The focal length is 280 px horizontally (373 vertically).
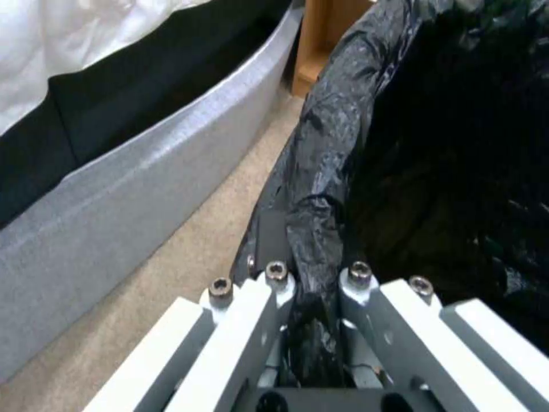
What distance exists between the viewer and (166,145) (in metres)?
0.447

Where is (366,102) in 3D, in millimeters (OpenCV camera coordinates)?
(44, -37, 133)

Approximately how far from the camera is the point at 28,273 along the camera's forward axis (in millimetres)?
339

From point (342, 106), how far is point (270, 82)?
0.609m

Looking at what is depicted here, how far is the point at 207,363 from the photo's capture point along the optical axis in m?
0.066

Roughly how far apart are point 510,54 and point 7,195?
1.483 feet

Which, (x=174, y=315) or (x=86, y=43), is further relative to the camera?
(x=86, y=43)

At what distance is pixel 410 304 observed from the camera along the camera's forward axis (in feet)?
0.255

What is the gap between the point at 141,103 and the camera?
0.413m

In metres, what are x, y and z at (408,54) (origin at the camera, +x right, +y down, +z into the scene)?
(0.077, -0.065, 0.160)

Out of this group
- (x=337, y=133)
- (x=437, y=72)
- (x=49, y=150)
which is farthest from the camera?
(x=49, y=150)

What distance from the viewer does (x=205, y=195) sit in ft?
2.004

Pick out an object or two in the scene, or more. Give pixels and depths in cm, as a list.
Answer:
- liner (321, 172): 11.8 cm

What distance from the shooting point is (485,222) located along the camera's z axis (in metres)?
0.208

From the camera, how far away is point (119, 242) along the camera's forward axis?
0.443 metres

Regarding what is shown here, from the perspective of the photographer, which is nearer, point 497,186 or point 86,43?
point 497,186

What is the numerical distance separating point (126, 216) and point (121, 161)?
0.066m

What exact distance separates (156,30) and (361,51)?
34.7cm
